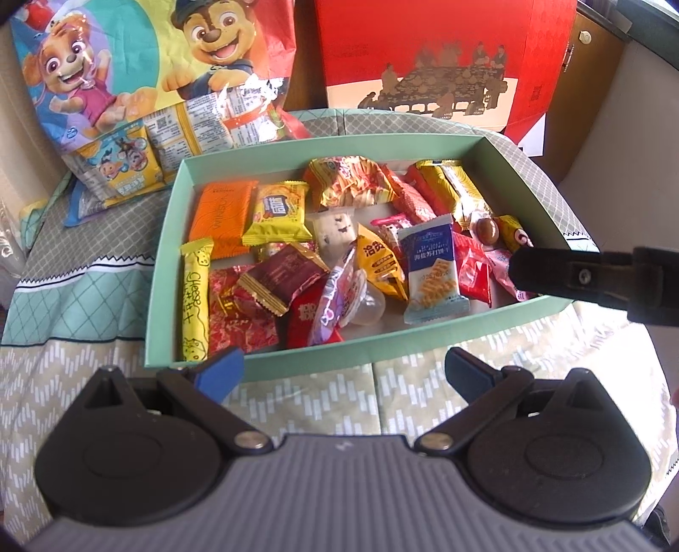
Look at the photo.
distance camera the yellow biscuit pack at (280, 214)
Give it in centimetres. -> 29.9 cm
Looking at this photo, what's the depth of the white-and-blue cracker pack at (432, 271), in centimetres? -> 25.1 cm
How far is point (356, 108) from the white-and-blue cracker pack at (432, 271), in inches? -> 12.7 in
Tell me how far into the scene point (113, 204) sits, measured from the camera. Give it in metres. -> 0.334 m
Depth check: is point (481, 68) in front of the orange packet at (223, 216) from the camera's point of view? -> no
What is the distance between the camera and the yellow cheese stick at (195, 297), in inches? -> 9.6 in
